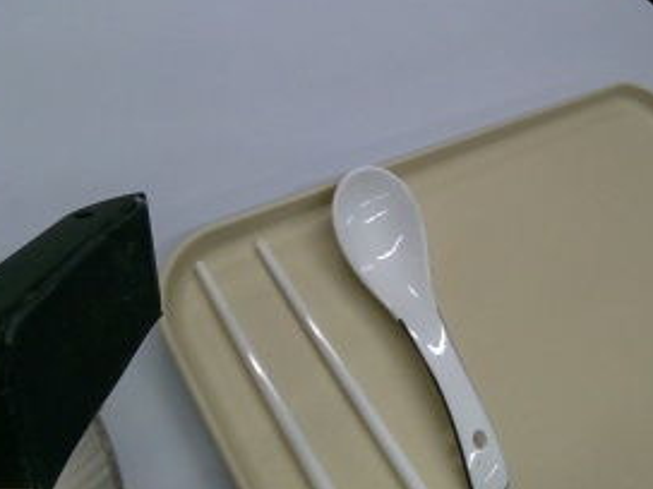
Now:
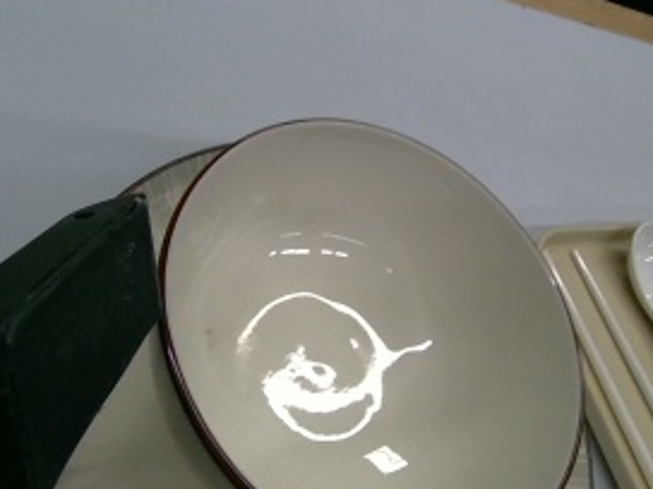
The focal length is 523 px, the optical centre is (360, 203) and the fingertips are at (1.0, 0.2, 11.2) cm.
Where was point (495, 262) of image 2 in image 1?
out of view
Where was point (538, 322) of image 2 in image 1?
out of view
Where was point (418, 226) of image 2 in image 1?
out of view
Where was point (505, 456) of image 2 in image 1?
out of view
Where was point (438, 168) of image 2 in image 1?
out of view
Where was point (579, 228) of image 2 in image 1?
[262, 208]
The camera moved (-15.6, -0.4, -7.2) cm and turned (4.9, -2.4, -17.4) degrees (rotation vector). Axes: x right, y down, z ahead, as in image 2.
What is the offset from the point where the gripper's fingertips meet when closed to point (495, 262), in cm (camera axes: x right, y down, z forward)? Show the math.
Match in image 1: out of view, so can't triangulate
Depth ~ 16.9 cm
Right of the camera = (x - centre x) * depth / focal length = (495 - 360) * 16.9 / 523 = 4.4 cm
Down from the camera = (y - centre y) * depth / focal length = (262 - 203) * 16.9 / 523 = 1.9 cm
From the fingertips = (right, down, depth) - fingertips = (4.4, 1.9, 16.9) - (1.0, 0.2, 11.2) = (3.4, 1.7, 5.7) cm
If I closed now, would that point be between the fingertips? no
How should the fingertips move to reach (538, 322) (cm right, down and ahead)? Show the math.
Match in image 1: out of view, so can't triangulate
Depth ~ 15.8 cm
Right of the camera = (x - centre x) * depth / focal length = (538 - 360) * 15.8 / 523 = 5.4 cm
Down from the camera = (y - centre y) * depth / focal length = (322 - 203) * 15.8 / 523 = 3.6 cm
From the fingertips = (right, down, depth) - fingertips = (5.4, 3.6, 15.8) - (1.0, 0.2, 11.2) = (4.4, 3.4, 4.6) cm
If I closed now, would that point be between the fingertips? no
